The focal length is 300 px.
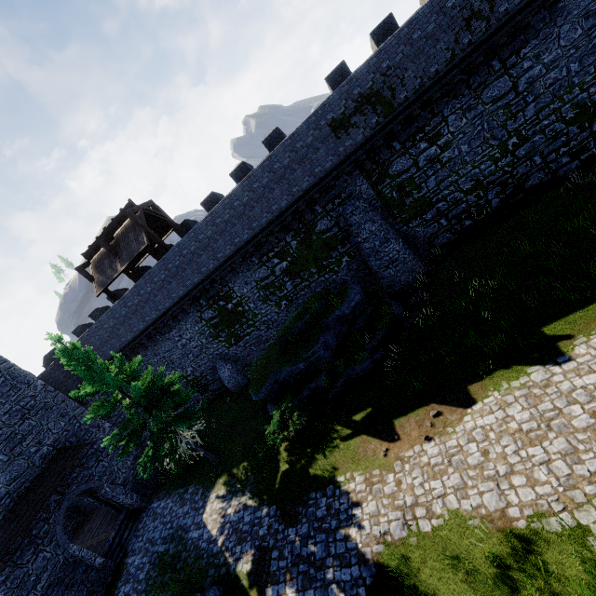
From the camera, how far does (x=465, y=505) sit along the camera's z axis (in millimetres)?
7953

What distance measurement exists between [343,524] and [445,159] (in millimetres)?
16597

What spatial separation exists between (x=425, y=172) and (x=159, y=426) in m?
18.9

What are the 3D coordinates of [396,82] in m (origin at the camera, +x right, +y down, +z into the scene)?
(4.41, -9.68, 13.38)

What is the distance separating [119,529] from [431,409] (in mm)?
20469

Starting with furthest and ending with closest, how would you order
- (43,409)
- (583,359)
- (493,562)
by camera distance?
(43,409) → (583,359) → (493,562)

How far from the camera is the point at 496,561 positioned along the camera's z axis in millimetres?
6855

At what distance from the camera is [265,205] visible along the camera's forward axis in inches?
647

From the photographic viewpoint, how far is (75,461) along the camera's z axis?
1814cm

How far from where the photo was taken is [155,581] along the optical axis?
545 inches

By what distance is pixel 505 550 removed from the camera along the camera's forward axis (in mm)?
6648

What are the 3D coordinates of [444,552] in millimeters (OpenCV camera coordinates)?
(3753, 6517, 7625)

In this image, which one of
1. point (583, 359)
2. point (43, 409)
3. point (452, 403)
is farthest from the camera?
point (43, 409)

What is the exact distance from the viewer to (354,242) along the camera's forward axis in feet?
57.9

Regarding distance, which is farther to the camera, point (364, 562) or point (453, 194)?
point (453, 194)

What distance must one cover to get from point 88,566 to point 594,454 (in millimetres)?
23020

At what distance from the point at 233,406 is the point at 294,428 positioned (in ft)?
29.7

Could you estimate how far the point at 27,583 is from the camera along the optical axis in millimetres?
14172

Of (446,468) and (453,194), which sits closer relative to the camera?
(446,468)

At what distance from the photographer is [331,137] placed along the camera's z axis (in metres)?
14.6

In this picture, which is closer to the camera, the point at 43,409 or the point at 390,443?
the point at 390,443

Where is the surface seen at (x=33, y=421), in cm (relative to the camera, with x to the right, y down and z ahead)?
(-1561, 730, 1762)

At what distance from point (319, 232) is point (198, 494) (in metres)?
16.0
